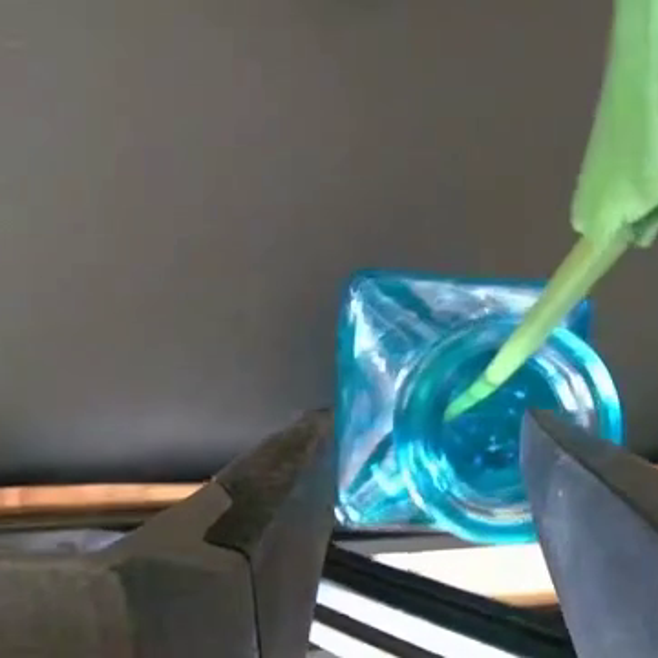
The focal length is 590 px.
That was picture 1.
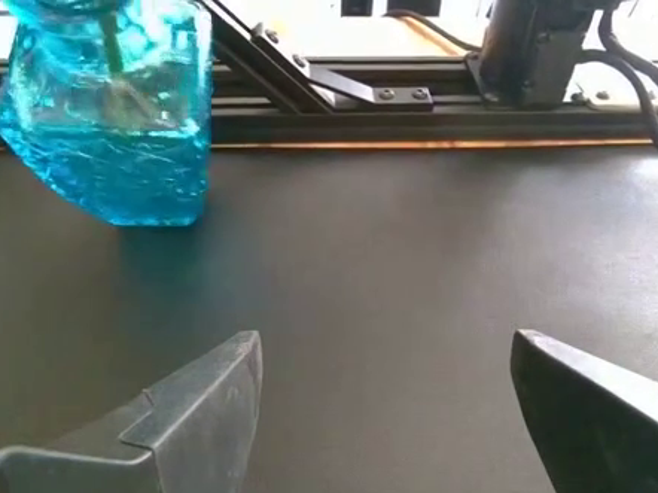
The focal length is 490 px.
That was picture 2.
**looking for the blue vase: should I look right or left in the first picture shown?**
Right

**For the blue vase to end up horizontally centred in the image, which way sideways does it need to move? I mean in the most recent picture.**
Right

